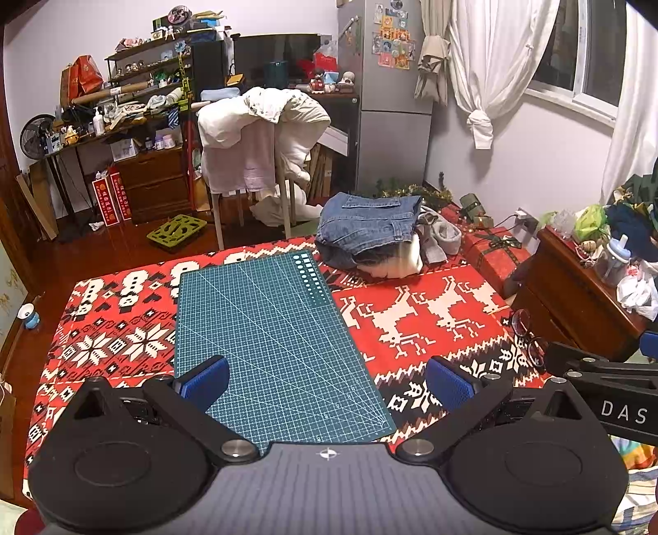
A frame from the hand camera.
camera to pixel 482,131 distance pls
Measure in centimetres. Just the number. 123.6
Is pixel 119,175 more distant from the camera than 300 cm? No.
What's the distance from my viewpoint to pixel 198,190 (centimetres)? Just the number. 185.0
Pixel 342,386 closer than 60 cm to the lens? Yes.
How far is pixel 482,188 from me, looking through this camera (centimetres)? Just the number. 149.3
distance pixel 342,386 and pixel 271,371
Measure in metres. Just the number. 0.104
